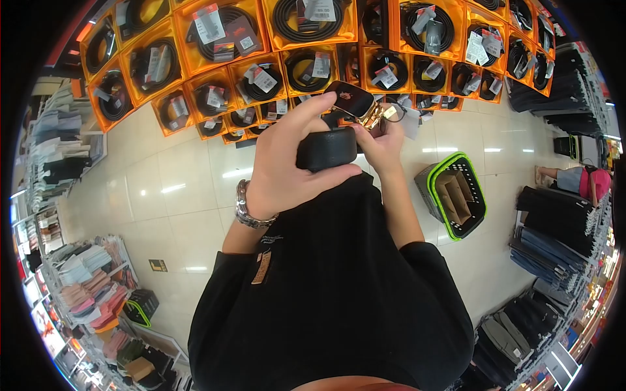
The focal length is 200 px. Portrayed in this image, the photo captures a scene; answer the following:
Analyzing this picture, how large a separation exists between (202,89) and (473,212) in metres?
1.613

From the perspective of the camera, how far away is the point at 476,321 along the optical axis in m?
2.081

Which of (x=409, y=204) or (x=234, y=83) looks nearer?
(x=409, y=204)

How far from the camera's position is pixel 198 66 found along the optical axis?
26.7 centimetres

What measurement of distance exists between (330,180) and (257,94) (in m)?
0.468

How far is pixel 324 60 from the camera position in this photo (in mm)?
434

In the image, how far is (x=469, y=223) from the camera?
3.608 feet

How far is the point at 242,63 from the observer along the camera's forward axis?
0.445m

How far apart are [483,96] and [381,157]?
66.0 centimetres

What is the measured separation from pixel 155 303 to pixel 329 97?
286.3cm

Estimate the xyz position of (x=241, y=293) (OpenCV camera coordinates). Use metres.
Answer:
(-0.101, 0.114, 0.224)

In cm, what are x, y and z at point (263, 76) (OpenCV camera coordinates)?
(-15.9, -35.2, 46.1)

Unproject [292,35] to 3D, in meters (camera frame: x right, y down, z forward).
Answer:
(-0.048, -0.282, 0.247)

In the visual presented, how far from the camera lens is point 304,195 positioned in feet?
0.633

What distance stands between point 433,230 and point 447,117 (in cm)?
97.1

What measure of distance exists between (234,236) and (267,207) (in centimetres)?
14.3

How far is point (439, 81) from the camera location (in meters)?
0.483

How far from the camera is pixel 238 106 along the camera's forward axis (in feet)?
1.683

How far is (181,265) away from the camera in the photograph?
1625mm
